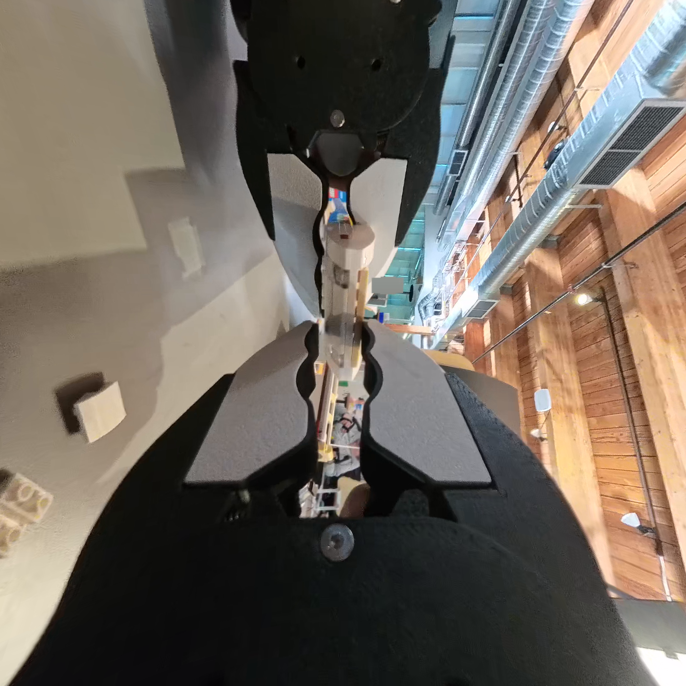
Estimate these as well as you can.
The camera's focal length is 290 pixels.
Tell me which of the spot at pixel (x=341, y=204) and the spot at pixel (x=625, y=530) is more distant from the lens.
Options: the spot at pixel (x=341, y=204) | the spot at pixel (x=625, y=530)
the spot at pixel (x=625, y=530)
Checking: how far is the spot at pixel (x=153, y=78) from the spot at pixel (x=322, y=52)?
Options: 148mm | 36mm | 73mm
73mm
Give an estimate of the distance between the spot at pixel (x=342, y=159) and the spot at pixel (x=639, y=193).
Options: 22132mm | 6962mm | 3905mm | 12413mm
3905mm
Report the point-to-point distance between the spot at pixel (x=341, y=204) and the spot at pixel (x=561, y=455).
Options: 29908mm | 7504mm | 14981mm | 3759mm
3759mm
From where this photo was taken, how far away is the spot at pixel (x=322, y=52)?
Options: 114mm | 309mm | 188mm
114mm
